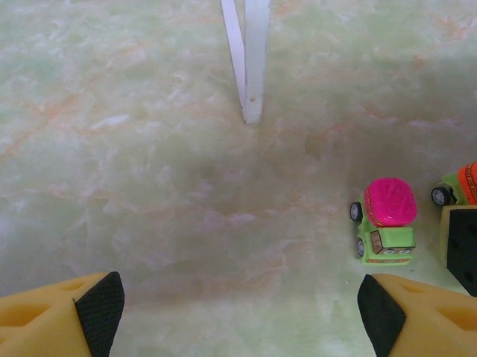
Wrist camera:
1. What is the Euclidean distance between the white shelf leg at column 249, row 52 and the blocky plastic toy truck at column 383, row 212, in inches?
They're about 4.6 inches apart.
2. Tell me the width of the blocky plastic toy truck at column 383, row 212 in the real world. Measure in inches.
1.3 inches, roughly.
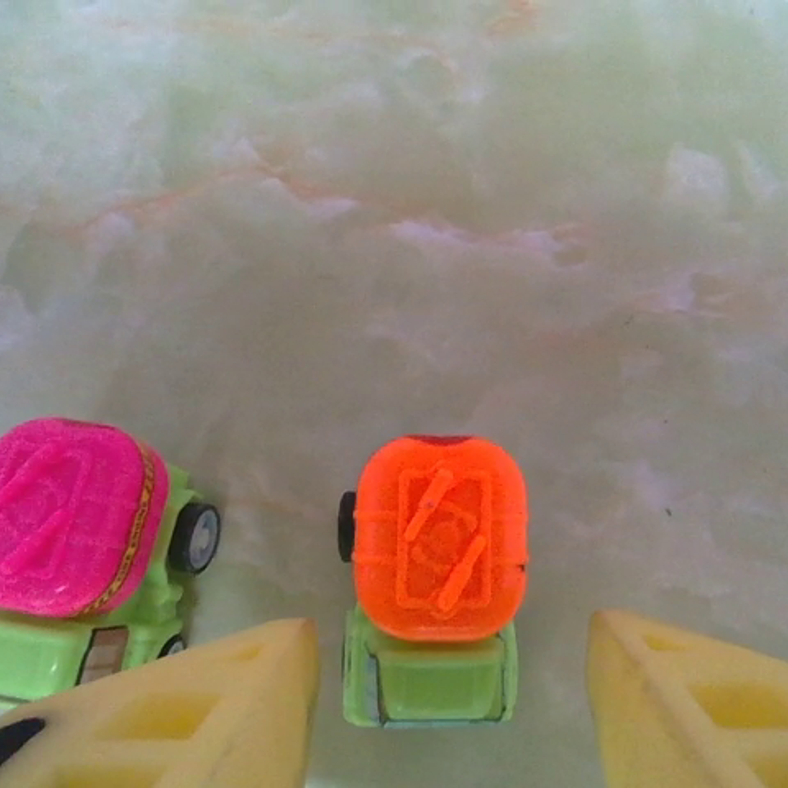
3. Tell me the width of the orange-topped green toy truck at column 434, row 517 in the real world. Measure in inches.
1.0 inches, roughly.
